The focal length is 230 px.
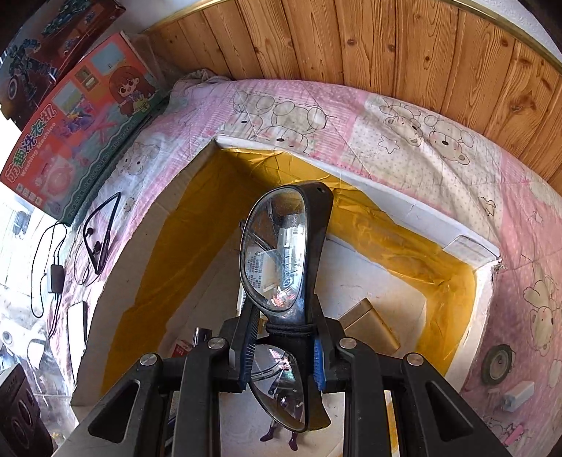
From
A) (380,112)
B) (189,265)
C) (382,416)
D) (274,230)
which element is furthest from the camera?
(380,112)

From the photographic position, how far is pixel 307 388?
0.09 m

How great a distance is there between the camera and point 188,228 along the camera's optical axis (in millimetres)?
190

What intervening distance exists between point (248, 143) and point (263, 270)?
9.8 centimetres

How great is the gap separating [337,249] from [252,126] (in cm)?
24.8

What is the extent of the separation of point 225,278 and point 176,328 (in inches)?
3.28

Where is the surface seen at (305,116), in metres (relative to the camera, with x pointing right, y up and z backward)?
(0.038, 0.178, -0.326)

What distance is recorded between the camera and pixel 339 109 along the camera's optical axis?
0.31 metres

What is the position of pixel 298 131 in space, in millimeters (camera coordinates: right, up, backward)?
(26, 146, -317)

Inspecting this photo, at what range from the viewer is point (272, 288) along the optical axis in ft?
0.32

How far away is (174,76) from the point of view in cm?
48.0

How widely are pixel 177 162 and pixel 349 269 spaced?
32.3 centimetres

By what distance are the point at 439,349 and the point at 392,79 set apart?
383 mm

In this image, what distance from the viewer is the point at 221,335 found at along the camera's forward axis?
8.5 centimetres

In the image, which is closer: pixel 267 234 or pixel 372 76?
pixel 267 234

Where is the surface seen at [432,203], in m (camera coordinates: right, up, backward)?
(0.178, 0.032, -0.222)

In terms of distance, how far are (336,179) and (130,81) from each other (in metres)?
0.64

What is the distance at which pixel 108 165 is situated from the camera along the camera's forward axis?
45.1cm

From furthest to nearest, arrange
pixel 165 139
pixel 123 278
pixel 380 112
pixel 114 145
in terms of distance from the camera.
pixel 114 145 → pixel 165 139 → pixel 380 112 → pixel 123 278

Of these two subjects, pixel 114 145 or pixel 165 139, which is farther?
pixel 114 145

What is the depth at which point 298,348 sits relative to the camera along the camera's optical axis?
86 millimetres

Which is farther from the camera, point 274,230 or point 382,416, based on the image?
point 274,230

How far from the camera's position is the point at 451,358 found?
0.286 ft
